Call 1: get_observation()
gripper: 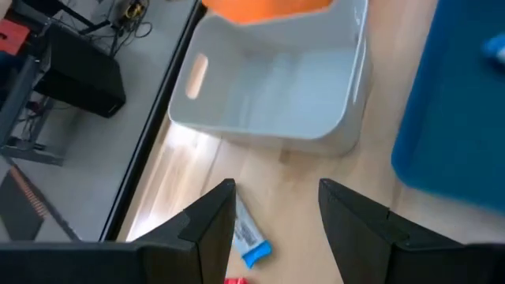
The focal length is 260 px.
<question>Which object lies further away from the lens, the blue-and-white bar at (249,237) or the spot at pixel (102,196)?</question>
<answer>The spot at pixel (102,196).</answer>
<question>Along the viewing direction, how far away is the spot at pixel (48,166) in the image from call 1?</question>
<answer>2.64 m.</answer>
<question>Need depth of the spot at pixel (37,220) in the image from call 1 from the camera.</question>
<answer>2.41 m.</answer>
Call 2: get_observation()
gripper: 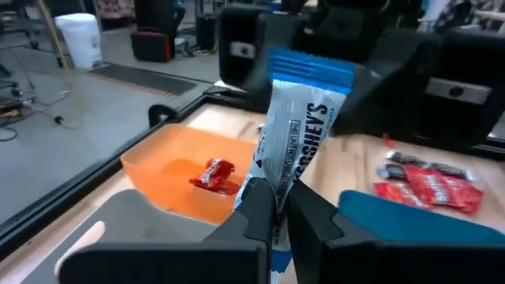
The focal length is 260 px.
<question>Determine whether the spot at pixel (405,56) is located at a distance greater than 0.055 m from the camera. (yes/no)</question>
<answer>Yes.</answer>
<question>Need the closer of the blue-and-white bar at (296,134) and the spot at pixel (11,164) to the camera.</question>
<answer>The blue-and-white bar at (296,134).</answer>
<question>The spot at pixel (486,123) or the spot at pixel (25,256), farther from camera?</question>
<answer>The spot at pixel (25,256).</answer>
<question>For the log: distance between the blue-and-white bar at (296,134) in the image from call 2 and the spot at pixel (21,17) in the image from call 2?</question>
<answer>5.40 m.</answer>
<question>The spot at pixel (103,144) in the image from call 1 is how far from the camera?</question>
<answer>2.18 m.</answer>
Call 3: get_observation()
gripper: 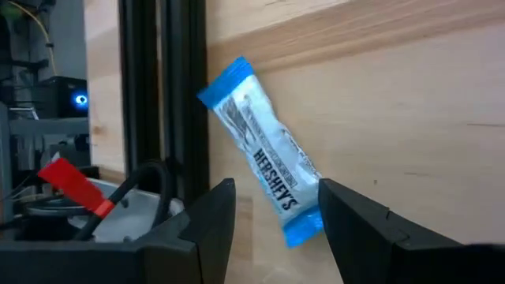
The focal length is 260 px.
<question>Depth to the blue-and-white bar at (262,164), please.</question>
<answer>0.13 m.</answer>
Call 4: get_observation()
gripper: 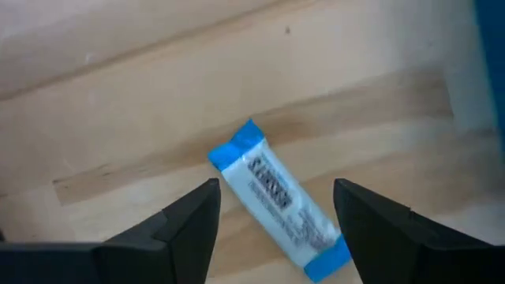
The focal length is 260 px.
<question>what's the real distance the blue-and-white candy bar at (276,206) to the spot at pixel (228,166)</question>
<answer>0.03 m.</answer>
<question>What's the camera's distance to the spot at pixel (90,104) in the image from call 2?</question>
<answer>2.57 m.</answer>
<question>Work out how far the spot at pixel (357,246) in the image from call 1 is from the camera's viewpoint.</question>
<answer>0.07 m.</answer>
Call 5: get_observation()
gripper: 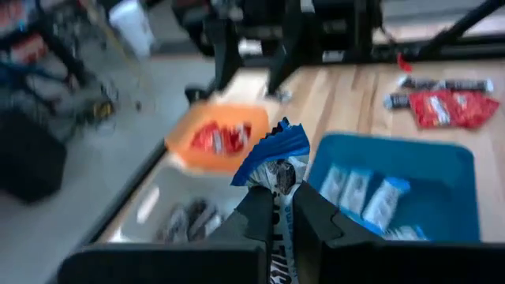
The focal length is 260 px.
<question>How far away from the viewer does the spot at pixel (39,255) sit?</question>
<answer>1.65 m.</answer>
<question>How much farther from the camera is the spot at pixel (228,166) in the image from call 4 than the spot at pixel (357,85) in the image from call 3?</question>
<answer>0.03 m.</answer>
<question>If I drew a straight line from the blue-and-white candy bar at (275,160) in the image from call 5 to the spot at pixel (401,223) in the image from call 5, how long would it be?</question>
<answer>0.32 m.</answer>
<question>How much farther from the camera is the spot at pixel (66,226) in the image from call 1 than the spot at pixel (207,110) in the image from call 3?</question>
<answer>1.95 m.</answer>
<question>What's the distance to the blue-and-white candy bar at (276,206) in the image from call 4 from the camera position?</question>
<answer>0.14 m.</answer>
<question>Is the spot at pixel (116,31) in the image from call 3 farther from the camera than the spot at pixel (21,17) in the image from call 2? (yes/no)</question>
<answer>No.</answer>
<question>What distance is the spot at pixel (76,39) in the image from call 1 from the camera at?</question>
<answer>2.20 m.</answer>
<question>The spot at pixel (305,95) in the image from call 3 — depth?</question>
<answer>0.12 m.</answer>
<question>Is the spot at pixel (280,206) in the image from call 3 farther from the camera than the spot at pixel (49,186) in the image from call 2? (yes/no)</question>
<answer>No.</answer>
